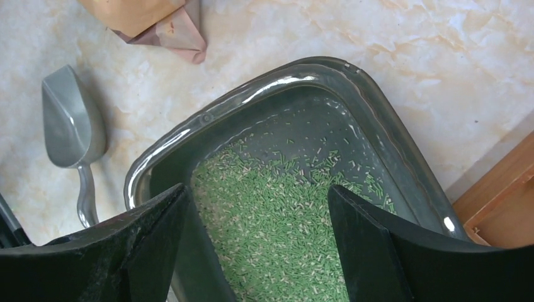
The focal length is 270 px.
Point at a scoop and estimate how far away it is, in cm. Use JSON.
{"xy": [75, 130], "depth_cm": 38.7}
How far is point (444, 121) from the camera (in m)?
0.27
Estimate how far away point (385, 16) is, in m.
0.29
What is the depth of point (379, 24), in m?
0.29
